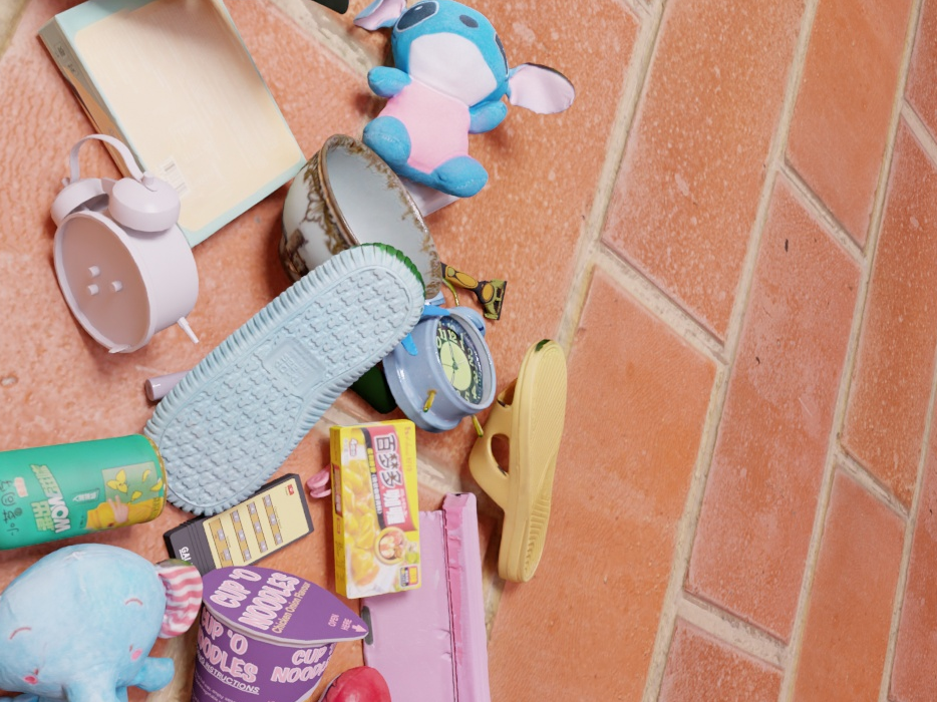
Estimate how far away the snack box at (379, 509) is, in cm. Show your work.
Endpoints: (372, 422), (379, 595)
Real size ≈ 15.5 cm
Size in pixels = sqrt((379 - 372)^2 + (595 - 422)^2) = 173 px
Focal length ≈ 920 px
Distance = focal length * real size / size in pixels = 920 * 15.5 / 173 = 82.4 cm
